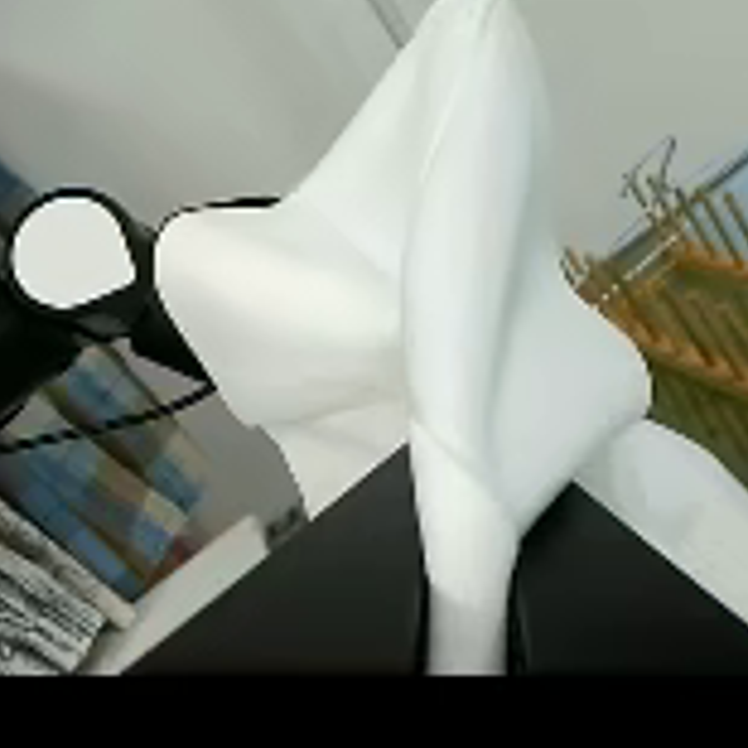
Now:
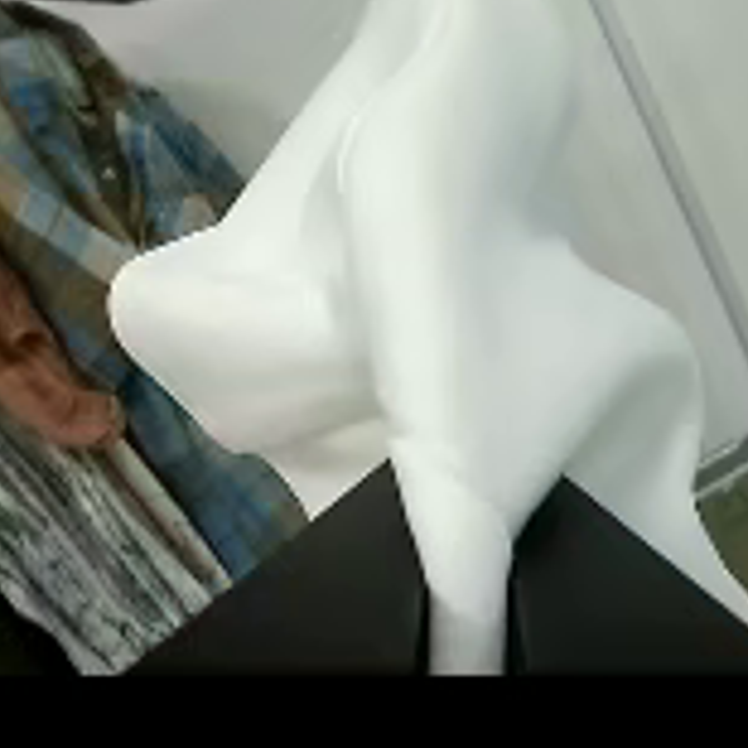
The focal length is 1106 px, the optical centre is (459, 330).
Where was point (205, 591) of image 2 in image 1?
[41, 574]
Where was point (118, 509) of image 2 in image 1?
out of view
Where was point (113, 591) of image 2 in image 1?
out of view
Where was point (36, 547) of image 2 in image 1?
out of view
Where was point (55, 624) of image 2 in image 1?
out of view
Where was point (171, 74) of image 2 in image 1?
out of view
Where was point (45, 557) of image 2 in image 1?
out of view
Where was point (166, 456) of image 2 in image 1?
out of view
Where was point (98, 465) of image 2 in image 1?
out of view
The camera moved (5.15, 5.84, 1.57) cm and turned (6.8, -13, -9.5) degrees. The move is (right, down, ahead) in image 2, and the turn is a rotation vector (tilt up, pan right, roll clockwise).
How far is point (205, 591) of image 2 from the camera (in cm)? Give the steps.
Same point in image 1: (41, 574)
Lens distortion: small
With the camera's turn undone = (41, 574) rotated by (-6.8, 13, 9.5) degrees = (257, 645)
Parallax in y = 645 - 591 = 54 px
Pixels from centre = 645 - 330 = 315 px
Depth = (focal length * move down - pixels from centre * move ahead) / parallax = (1106 * 5.84 - 315 * 1.57) / 54 = (6459.04 - 494.55) / 54 = 5964.49 / 54 = 110.5 cm
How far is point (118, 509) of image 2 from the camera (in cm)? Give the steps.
Same point in image 1: out of view, so can't triangulate
Depth by eye: about 110.4 cm
